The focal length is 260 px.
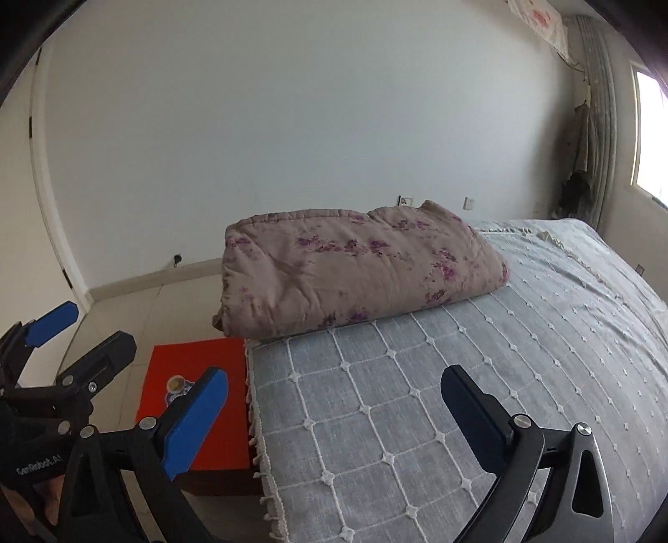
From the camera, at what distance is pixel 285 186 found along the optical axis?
1.18 meters

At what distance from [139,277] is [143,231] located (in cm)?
29.1

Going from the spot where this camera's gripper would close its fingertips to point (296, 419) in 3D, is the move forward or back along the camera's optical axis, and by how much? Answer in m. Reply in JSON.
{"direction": "forward", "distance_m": 0.168}

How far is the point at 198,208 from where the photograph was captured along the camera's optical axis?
1.11 meters

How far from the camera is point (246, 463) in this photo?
0.35 meters

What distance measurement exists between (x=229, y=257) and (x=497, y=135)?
176.3cm

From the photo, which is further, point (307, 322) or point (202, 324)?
point (202, 324)

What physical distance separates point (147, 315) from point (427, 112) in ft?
5.93

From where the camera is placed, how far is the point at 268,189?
3.804 ft

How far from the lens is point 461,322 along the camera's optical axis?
427 millimetres

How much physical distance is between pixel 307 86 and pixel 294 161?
0.39 m

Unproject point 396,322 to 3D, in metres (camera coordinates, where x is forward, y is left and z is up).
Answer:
(0.434, -0.107, -0.053)

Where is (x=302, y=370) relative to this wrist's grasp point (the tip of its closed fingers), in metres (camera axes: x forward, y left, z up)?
(0.227, 0.047, -0.076)

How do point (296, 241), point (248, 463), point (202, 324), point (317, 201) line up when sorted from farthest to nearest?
1. point (317, 201)
2. point (202, 324)
3. point (296, 241)
4. point (248, 463)

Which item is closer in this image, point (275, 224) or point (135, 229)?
point (275, 224)

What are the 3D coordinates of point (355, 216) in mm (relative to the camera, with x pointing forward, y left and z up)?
(602, -49, 180)

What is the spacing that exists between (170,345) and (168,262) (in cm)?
91.6

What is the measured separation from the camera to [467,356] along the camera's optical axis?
37.0 cm

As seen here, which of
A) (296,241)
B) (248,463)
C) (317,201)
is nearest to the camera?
(248,463)

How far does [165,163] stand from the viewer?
3.017 ft

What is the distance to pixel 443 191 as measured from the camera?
4.563ft

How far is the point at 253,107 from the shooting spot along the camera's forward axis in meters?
0.89

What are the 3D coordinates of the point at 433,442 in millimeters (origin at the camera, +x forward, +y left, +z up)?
(270, -125, -192)

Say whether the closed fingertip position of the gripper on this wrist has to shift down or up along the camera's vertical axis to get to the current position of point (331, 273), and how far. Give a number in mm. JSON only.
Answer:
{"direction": "up", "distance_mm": 66}

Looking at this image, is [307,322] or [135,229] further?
[135,229]

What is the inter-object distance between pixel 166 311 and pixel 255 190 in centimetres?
74.6

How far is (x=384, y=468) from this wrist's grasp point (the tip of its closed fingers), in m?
0.22
